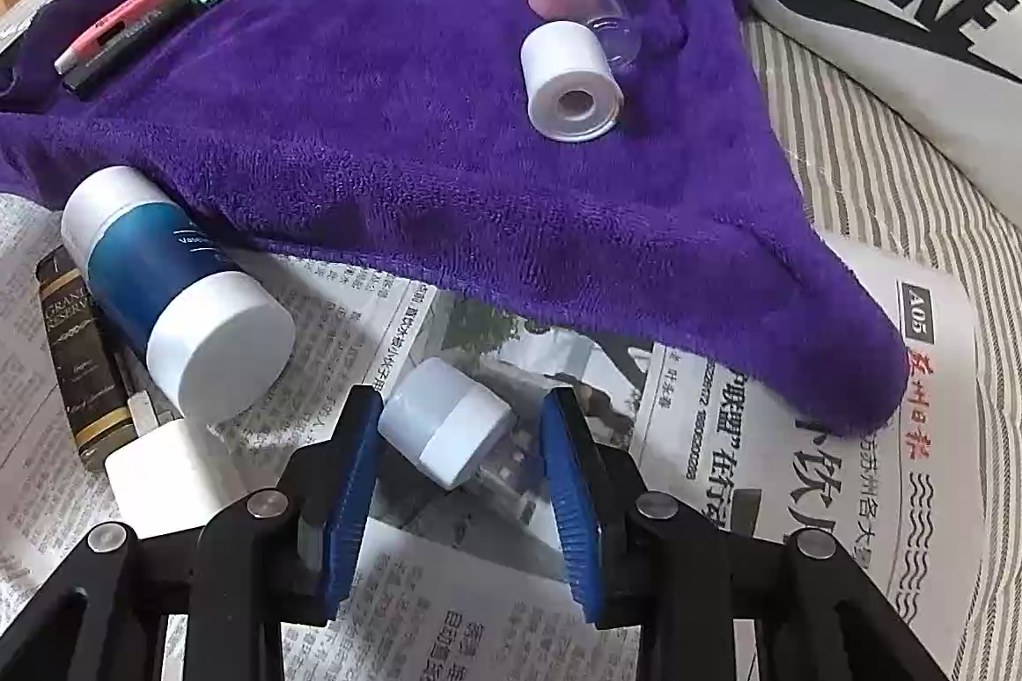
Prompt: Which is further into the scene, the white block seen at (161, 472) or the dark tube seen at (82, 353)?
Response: dark tube

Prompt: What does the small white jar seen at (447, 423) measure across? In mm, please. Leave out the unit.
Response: 24

